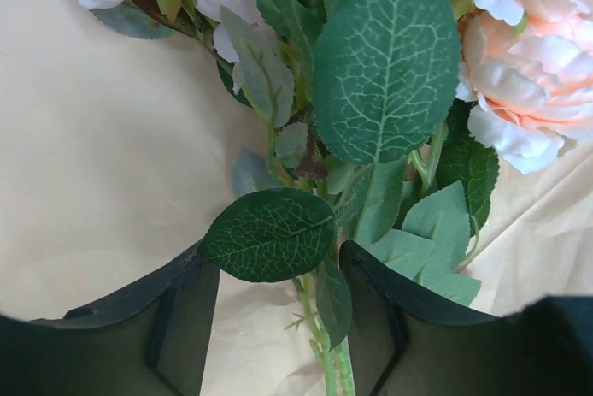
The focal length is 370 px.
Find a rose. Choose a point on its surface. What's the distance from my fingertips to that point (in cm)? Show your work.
Where the fingertips would meet: pixel (277, 244), depth ≈ 14.9 cm
Rose: pixel (536, 73), depth ≈ 12.1 cm
Ahead = object depth − fingertip depth = 12.1 − 14.9 = -2.8 cm
Right of the fingertips ≈ 8.6 cm
Down from the fingertips ≈ -5.9 cm
Straight-line distance = √(ahead² + right² + down²) = √((-2.8)² + 8.6² + (-5.9)²) = 10.8 cm
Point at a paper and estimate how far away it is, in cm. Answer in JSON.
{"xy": [88, 129], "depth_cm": 15.9}
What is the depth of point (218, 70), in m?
0.16
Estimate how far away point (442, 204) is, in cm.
16.3
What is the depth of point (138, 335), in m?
0.07
